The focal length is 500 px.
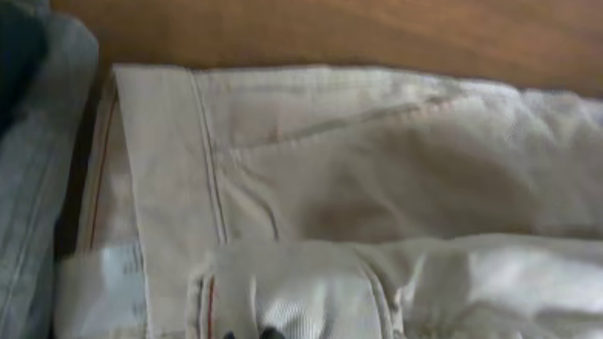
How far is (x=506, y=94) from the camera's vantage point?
0.317 metres

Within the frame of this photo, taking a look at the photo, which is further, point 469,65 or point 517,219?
point 469,65

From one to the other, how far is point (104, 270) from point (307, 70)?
15.0 centimetres

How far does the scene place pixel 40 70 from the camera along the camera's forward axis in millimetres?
193

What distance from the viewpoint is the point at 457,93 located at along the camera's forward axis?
30.4cm

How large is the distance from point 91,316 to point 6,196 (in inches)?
2.47

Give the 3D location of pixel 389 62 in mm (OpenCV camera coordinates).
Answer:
(51, -63, 300)

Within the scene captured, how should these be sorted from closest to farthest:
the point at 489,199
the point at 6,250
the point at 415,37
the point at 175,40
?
the point at 6,250 → the point at 175,40 → the point at 489,199 → the point at 415,37

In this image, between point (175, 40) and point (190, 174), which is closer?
point (190, 174)

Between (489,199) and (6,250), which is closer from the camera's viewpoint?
(6,250)

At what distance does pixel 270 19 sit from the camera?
0.926 ft

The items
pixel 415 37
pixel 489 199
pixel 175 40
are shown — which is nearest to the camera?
pixel 175 40

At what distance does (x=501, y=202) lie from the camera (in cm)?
28.9

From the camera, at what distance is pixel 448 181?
28.2 centimetres

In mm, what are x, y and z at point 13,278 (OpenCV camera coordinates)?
(-105, 40, 173)

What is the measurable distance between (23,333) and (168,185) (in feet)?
0.286

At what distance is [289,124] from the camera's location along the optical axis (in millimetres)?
265

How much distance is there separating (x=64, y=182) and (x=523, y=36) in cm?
29.1

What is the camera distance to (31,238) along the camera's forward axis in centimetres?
18.2

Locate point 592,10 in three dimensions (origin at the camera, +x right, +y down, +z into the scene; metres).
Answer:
(0.198, -0.109, 0.361)

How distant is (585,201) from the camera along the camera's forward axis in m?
0.305

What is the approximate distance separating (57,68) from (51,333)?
11.2cm

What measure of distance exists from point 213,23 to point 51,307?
164mm
